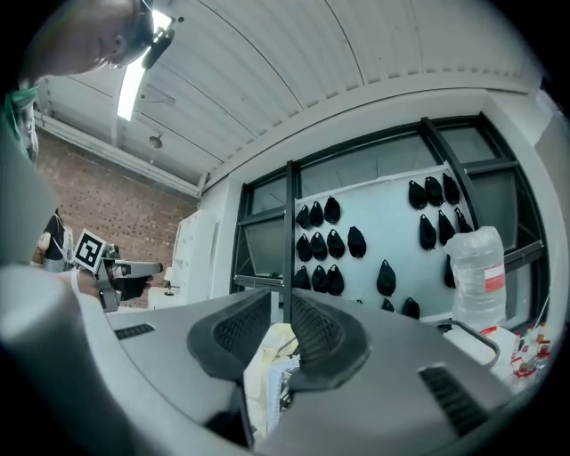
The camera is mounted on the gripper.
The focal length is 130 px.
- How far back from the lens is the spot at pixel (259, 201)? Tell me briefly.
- Estimated at 2.16 m.
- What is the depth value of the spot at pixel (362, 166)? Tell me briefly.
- That's 1.30 m.
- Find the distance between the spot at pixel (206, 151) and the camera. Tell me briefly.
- It's about 1.87 m away.
